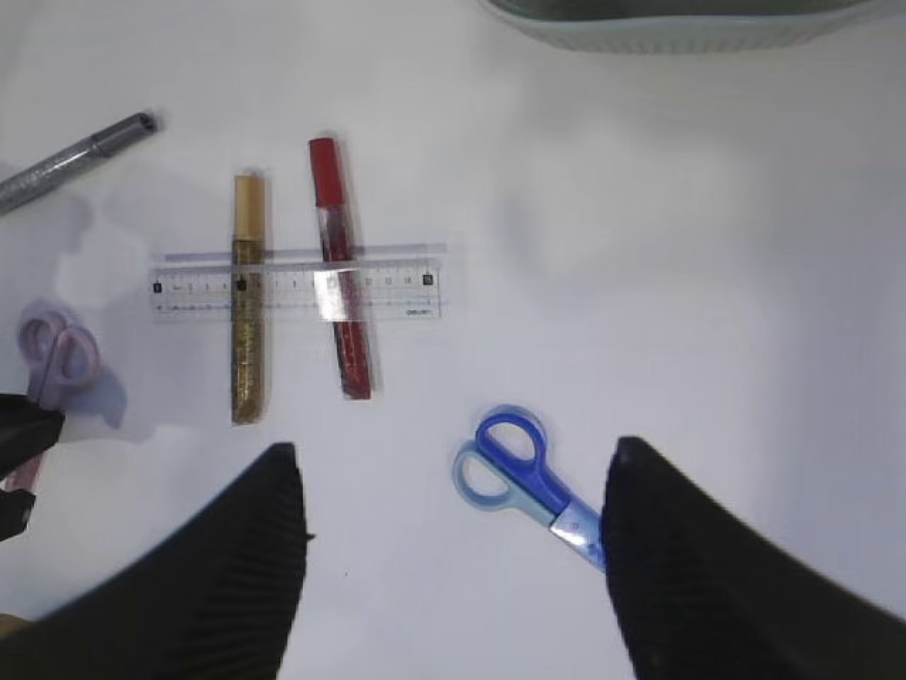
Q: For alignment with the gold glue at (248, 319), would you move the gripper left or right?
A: Left
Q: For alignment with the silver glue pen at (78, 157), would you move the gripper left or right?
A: Left
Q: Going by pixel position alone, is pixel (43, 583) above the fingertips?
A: No
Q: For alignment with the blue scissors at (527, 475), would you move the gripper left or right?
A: Right
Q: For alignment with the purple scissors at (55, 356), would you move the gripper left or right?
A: Left
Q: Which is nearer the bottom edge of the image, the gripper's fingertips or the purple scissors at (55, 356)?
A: The gripper's fingertips
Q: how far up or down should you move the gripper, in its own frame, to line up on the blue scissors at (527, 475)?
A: Down: 135 mm
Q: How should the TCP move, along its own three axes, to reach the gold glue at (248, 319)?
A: Left: 100 mm, down: 80 mm and forward: 232 mm
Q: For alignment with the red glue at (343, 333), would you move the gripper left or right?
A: Left
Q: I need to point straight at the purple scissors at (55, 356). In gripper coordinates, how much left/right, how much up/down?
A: Left: 227 mm and down: 121 mm
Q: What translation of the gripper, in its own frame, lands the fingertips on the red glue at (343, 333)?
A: Left: 49 mm, down: 80 mm and forward: 214 mm
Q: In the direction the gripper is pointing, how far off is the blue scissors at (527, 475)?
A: Approximately 170 mm
